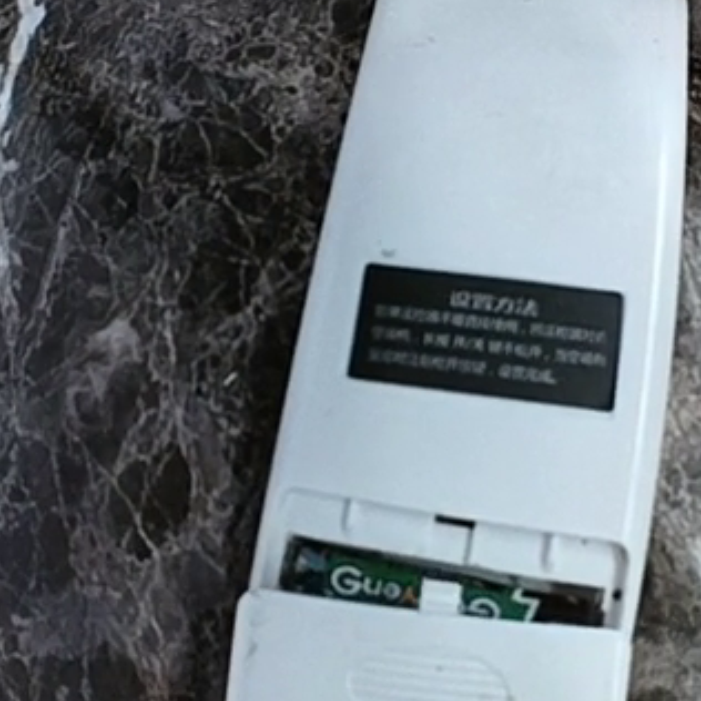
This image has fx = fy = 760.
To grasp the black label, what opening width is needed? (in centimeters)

1.6 cm

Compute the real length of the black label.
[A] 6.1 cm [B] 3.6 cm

B

